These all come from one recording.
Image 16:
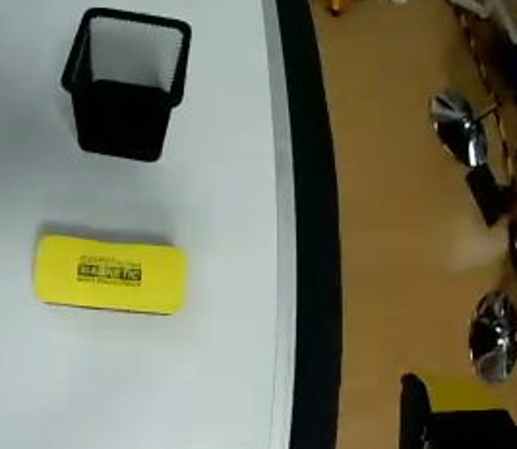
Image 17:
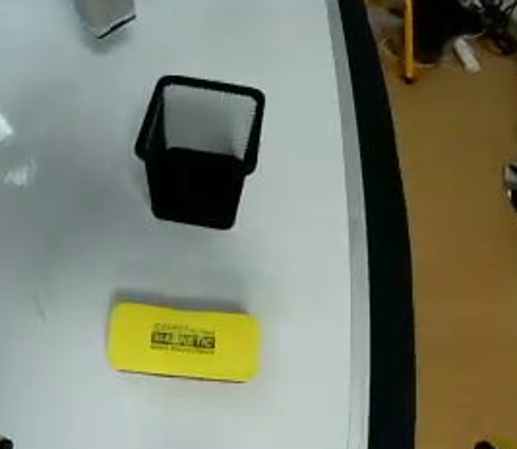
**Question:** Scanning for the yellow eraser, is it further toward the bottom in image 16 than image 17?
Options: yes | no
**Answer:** no

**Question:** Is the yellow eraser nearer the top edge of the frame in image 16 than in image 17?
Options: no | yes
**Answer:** yes

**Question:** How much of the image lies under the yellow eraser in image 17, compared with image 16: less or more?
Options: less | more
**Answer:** less

